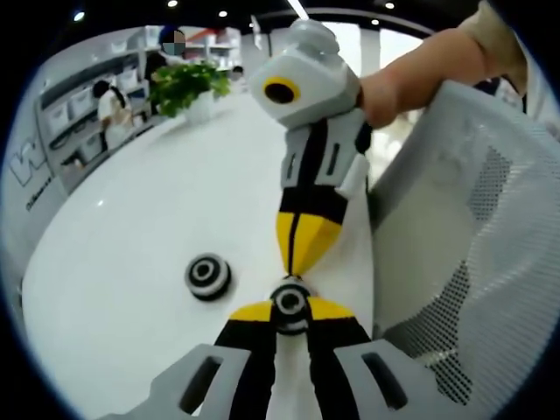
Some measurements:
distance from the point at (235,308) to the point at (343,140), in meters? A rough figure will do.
Roughly 0.16 m in a straight line.
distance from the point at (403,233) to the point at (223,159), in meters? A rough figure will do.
Roughly 0.33 m in a straight line.
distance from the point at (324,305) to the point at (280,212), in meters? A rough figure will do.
Roughly 0.08 m in a straight line.
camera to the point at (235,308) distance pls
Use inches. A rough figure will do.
About 5 in.
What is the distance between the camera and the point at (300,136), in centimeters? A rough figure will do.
16 cm.
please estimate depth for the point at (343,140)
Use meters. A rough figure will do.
I'd say 0.12 m.
